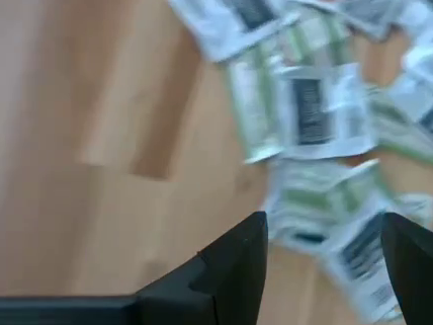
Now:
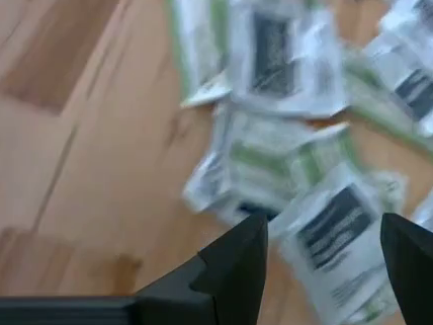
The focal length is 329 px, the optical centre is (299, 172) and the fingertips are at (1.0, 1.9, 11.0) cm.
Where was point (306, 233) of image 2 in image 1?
[347, 252]
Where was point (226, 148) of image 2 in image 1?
[280, 193]
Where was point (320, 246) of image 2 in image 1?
[358, 261]
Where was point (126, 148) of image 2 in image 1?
[209, 200]
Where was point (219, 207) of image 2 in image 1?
[280, 238]
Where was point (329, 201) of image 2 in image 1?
[364, 225]
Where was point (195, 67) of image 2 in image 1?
[251, 132]
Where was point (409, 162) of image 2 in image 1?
out of view
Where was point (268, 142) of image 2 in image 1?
[312, 183]
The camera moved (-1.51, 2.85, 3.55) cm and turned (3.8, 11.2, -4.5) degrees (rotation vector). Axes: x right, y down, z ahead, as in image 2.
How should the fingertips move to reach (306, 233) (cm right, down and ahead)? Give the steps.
In image 1: (347, 252)
Lens distortion: small
Corrected for the turn = (347, 252) rotated by (-3.8, -11.2, 4.5) degrees = (275, 276)
Disparity in y = 276 - 233 = 43 px
Pixels from centre = 276 - 172 = 104 px
Depth = (focal length * move down - pixels from centre * move ahead) / disparity = (329 * 2.85 - 104 * 3.55) / 43 = (937.65 - 369.2) / 43 = 568.45 / 43 = 13.2 cm
Right of the camera = (x - centre x) * depth / focal length = (306 - 299) * 13.2 / 329 = 0.3 cm
Down from the camera = (y - centre y) * depth / focal length = (233 - 172) * 13.2 / 329 = 2.4 cm
From the fingertips = (right, down, depth) - fingertips = (0.3, 2.4, 13.2) - (1.0, 1.9, 11.0) = (-0.7, 0.5, 2.2) cm
Between the fingers? no
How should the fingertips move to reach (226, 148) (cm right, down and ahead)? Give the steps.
In image 1: (280, 193)
Lens distortion: small
Corrected for the turn = (280, 193) rotated by (-3.8, -11.2, 4.5) degrees = (211, 212)
Disparity in y = 212 - 148 = 64 px
Pixels from centre = 212 - 172 = 40 px
Depth = (focal length * move down - pixels from centre * move ahead) / disparity = (329 * 2.85 - 40 * 3.55) / 64 = (937.65 - 142) / 64 = 795.65 / 64 = 12.4 cm
Right of the camera = (x - centre x) * depth / focal length = (226 - 299) * 12.4 / 329 = -2.8 cm
Down from the camera = (y - centre y) * depth / focal length = (148 - 172) * 12.4 / 329 = -0.9 cm
From the fingertips = (right, down, depth) - fingertips = (-2.8, -0.9, 12.4) - (1.0, 1.9, 11.0) = (-3.8, -2.8, 1.4) cm
Between the fingers? no
